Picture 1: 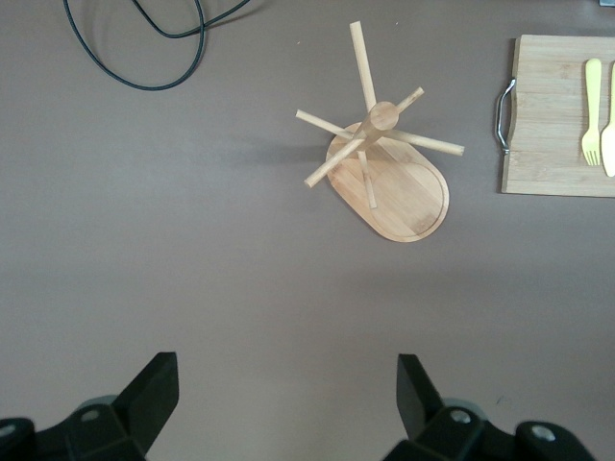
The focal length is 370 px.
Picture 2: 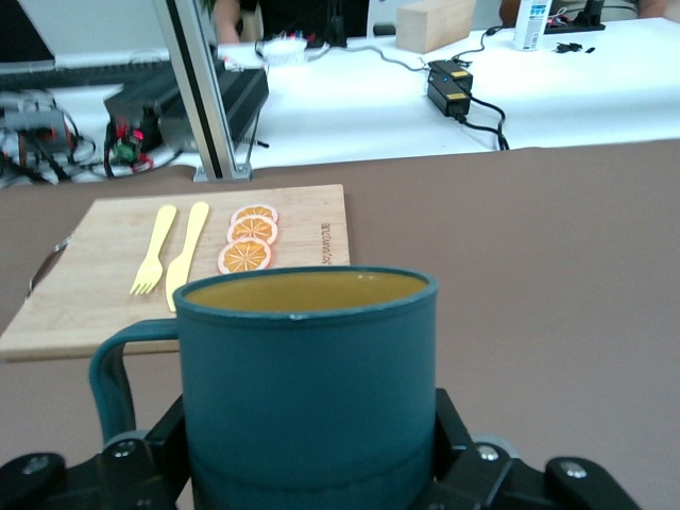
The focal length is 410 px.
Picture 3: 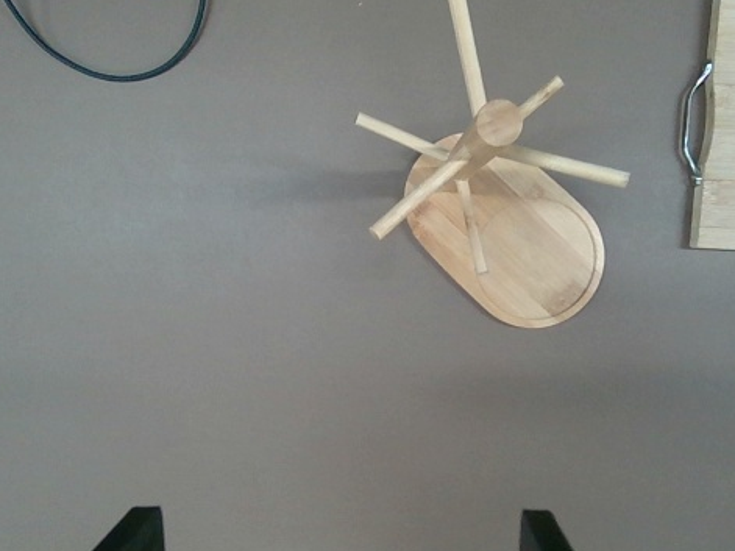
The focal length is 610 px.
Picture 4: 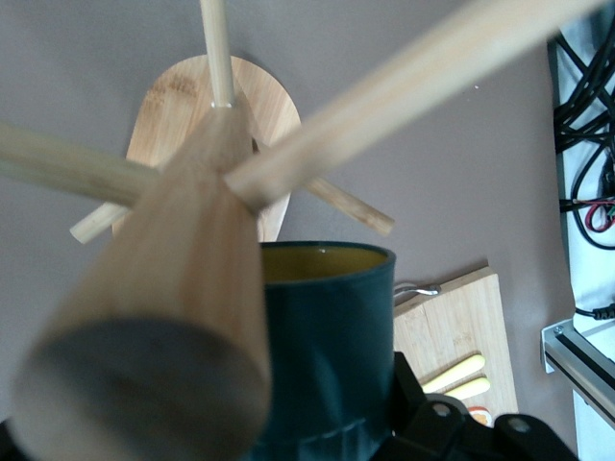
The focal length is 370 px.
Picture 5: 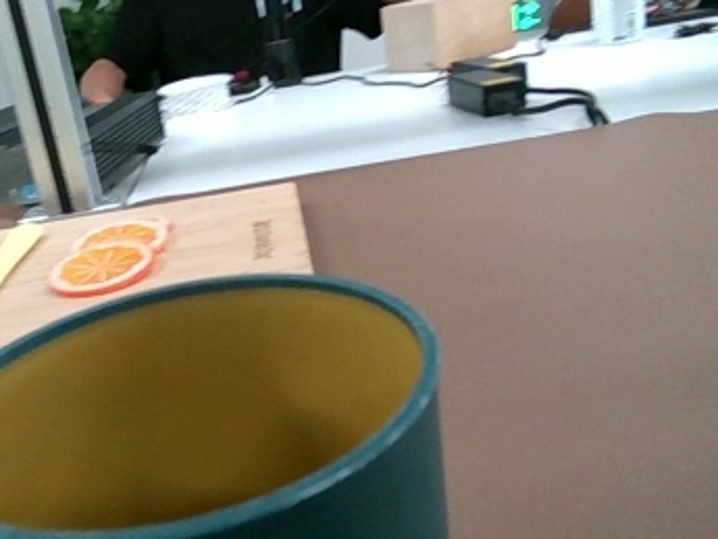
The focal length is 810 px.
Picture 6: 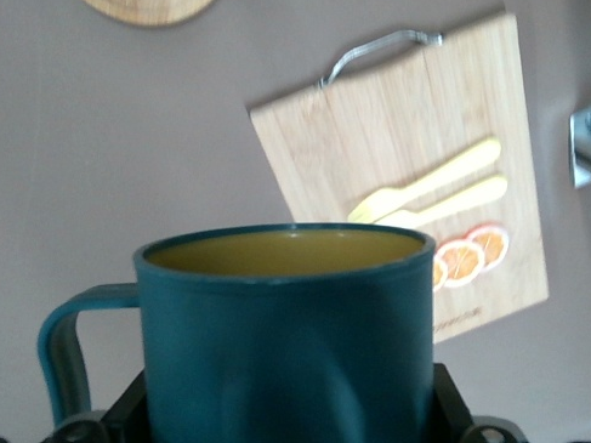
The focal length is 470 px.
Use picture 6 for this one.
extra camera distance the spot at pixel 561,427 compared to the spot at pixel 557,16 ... 28.5 cm
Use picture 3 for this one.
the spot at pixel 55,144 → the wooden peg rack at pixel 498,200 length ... 44.2 cm
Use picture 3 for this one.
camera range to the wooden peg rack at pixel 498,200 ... 59.3 cm
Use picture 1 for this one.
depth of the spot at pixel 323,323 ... 63.0 cm
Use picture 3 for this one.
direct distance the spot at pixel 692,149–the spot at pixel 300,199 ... 38.6 cm
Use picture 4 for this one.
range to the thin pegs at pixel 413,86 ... 7.2 cm
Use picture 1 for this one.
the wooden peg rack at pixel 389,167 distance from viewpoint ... 59.0 cm
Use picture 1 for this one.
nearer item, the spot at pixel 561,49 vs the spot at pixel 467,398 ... the spot at pixel 561,49
